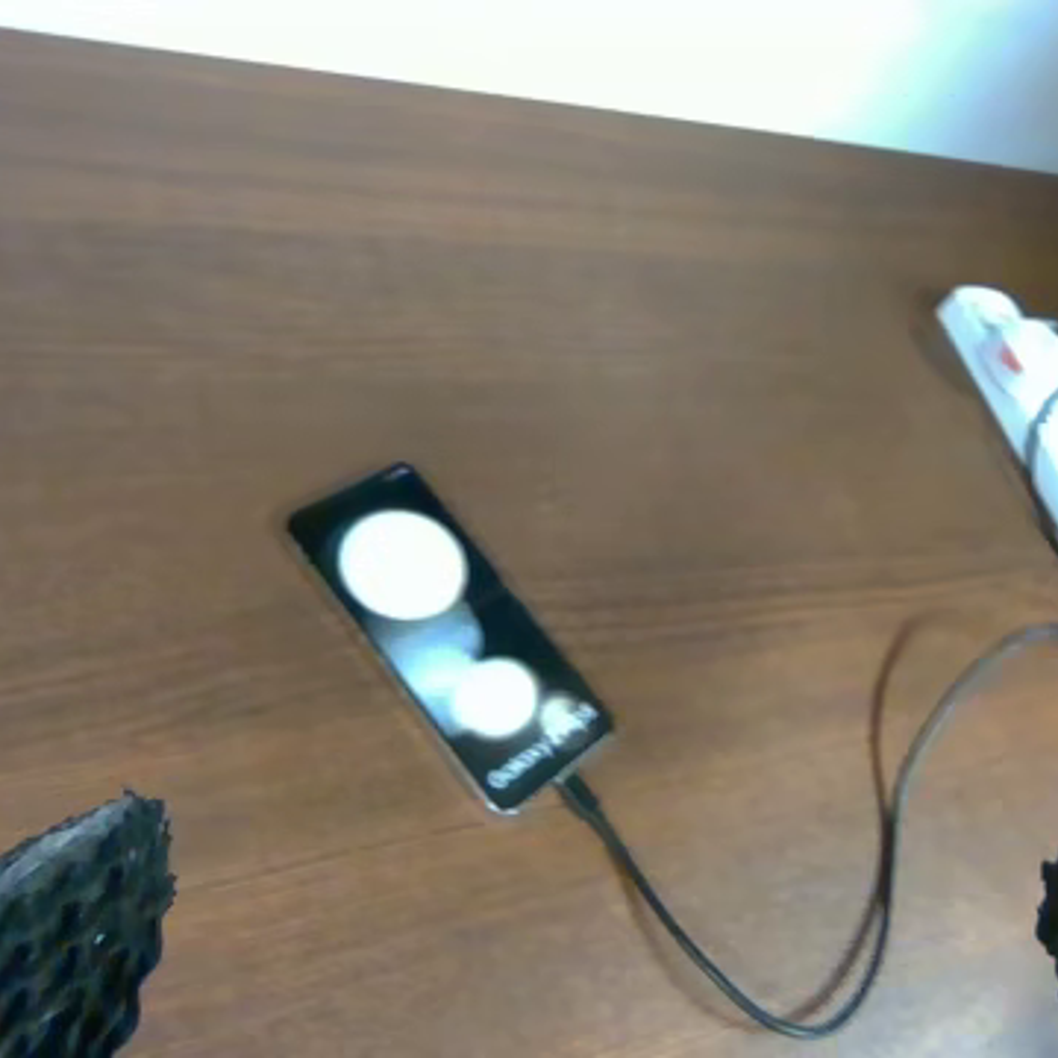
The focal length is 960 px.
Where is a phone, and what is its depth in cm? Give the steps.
Pixel: (498, 692)
Edges: (350, 487), (559, 778)
Size in the image = √((559 − 350)² + (778 − 487)²) = 358 px
Actual size ≈ 16.4 cm
Depth = focal length × actual size / size in the image = 960 × 16.4 / 358 = 44.0 cm
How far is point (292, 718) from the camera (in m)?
0.39
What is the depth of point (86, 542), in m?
0.39
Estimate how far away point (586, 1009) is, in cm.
37.0
